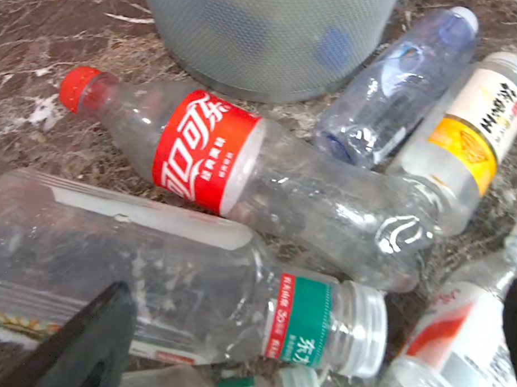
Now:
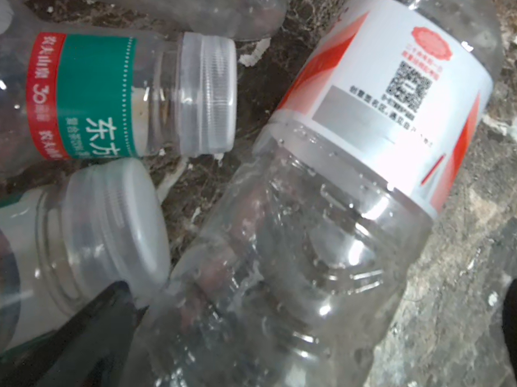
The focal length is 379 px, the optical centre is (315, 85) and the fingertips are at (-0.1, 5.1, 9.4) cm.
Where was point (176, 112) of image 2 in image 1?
[351, 344]
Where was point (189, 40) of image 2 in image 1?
[358, 291]
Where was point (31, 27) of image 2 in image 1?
[275, 268]
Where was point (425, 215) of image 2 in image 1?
out of view
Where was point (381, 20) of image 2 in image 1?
[484, 310]
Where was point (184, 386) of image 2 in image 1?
out of view
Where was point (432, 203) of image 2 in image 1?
out of view
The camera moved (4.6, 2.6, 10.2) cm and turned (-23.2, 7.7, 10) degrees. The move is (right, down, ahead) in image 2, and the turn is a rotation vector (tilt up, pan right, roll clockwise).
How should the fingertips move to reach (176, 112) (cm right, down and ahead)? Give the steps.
Same point in image 1: (351, 344)
Lens distortion: small
Without the rotation = (351, 344) rotated by (23.2, -7.7, -10) degrees = (323, 155)
Disparity in x = 323 - 176 = 147 px
Pixels from centre = 323 - 315 = 8 px
Depth = (focal length * move right - pixels from centre * move ahead) / disparity = (379 * 4.6 - 8 * 10.2) / 147 = (1743.4 - 81.6) / 147 = 1661.8 / 147 = 11.3 cm
Right of the camera = (x - centre x) * depth / focal length = (176 - 315) * 11.3 / 379 = -4.1 cm
Down from the camera = (y - centre y) * depth / focal length = (112 - 85) * 11.3 / 379 = 0.8 cm
Offset = (right, down, depth) - fingertips = (-4.1, 0.8, 11.3) - (-0.1, 5.1, 9.4) = (-4.0, -4.3, 1.9) cm
Would the fingertips close on that exact spot? no
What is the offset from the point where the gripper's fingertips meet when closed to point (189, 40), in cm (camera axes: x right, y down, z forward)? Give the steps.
Same point in image 1: (358, 291)
Lens distortion: small
Without the rotation = (358, 291) rotated by (23.2, -7.7, -10) degrees = (323, 115)
Disparity in x = 323 - 189 = 134 px
Pixels from centre = 323 - 315 = 8 px
Depth = (focal length * move right - pixels from centre * move ahead) / disparity = (379 * 4.6 - 8 * 10.2) / 134 = (1743.4 - 81.6) / 134 = 1661.8 / 134 = 12.4 cm
Right of the camera = (x - centre x) * depth / focal length = (189 - 315) * 12.4 / 379 = -4.1 cm
Down from the camera = (y - centre y) * depth / focal length = (40 - 85) * 12.4 / 379 = -1.5 cm
Offset = (right, down, depth) - fingertips = (-4.1, -1.5, 12.4) - (-0.1, 5.1, 9.4) = (-4.0, -6.6, 3.0) cm
Would the fingertips close on that exact spot? no
